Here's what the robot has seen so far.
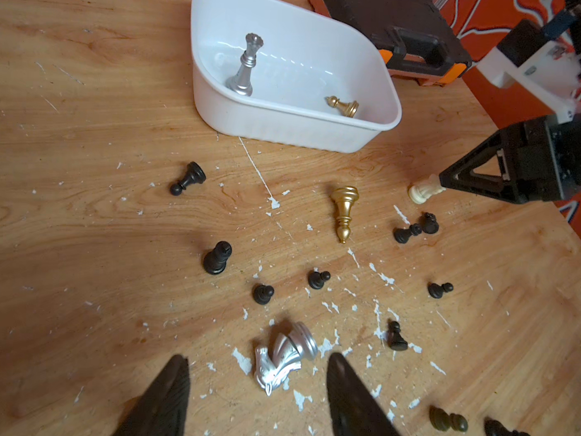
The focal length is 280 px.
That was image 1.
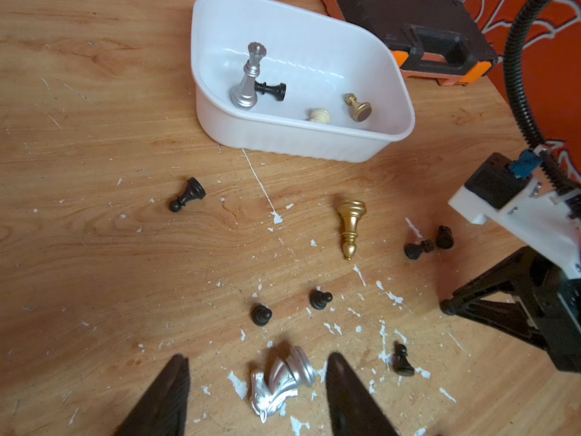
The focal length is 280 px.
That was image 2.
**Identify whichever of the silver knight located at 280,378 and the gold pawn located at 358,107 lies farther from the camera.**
the gold pawn

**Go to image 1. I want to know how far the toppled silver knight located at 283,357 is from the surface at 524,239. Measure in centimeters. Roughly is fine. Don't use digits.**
forty-four centimetres

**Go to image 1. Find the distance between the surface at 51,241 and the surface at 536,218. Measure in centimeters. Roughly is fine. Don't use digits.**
sixty-six centimetres

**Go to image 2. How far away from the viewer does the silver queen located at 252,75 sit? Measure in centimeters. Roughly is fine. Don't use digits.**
twenty-eight centimetres

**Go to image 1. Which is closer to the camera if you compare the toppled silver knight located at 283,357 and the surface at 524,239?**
the toppled silver knight located at 283,357

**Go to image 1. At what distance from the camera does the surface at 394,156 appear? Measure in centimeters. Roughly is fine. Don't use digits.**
forty-one centimetres

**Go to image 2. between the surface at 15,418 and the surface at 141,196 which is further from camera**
the surface at 141,196

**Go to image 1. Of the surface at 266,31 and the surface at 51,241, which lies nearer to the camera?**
the surface at 51,241

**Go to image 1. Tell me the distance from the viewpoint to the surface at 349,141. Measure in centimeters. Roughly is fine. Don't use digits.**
thirty-three centimetres

